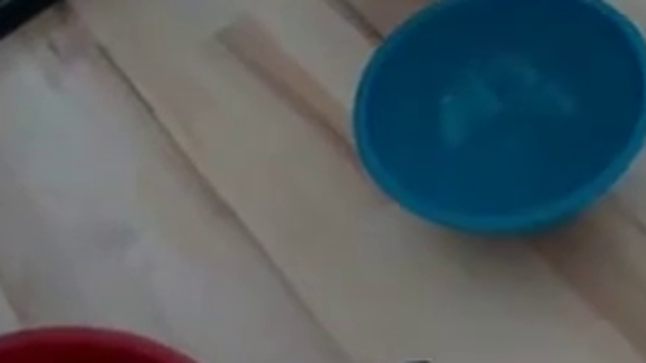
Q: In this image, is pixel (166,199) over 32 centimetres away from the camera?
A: yes
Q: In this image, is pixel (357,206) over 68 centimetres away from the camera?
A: no
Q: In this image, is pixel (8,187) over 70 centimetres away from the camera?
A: no
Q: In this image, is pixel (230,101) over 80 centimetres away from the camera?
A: no
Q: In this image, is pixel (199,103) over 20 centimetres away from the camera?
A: yes
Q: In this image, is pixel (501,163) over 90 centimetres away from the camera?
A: no
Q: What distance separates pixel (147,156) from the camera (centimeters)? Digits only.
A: 54.3
